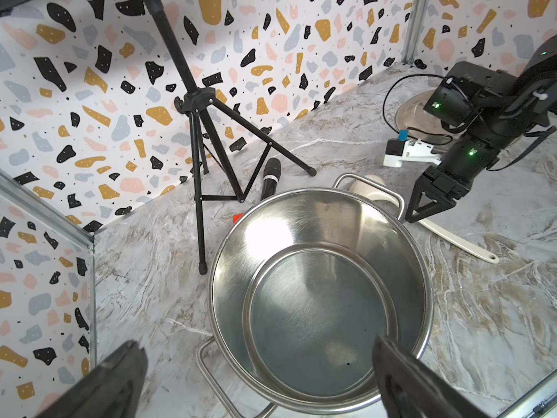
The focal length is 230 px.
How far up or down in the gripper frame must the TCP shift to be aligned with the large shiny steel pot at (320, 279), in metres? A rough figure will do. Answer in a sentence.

The up/down move of the end effector in its own frame that lines it up with the large shiny steel pot at (320, 279) is 0.22 m down.

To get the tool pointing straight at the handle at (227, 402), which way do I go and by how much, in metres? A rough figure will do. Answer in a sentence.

0.03 m to the left and 0.17 m down should do it.

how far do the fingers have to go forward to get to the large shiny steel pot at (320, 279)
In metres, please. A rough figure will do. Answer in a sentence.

That'd be 0.29 m.

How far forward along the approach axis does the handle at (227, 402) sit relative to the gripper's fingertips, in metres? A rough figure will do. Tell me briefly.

Roughly 0.07 m.

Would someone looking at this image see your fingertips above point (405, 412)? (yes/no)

Yes.

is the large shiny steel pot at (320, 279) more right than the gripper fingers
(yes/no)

Yes

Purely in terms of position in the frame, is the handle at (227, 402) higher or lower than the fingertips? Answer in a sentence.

In the frame, the handle at (227, 402) appears lower than the fingertips.

